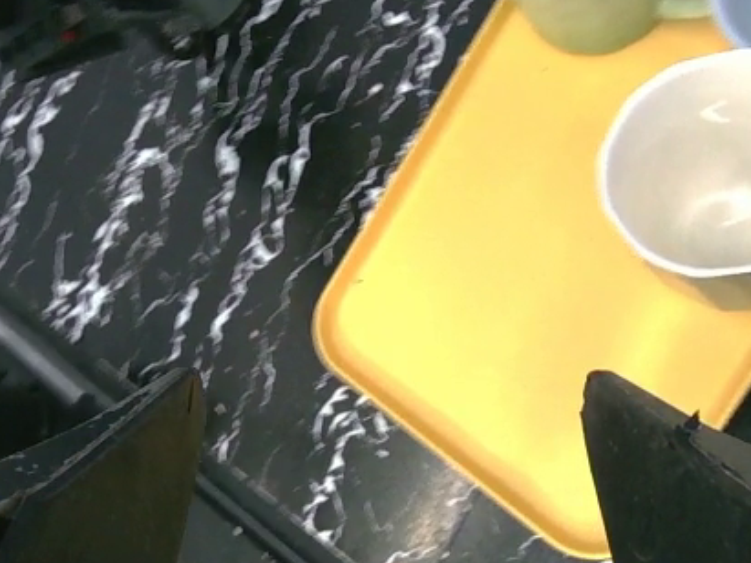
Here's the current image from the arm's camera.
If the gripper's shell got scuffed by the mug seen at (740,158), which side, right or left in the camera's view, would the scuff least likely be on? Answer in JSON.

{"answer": "left"}

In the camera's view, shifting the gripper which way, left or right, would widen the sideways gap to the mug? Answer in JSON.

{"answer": "left"}

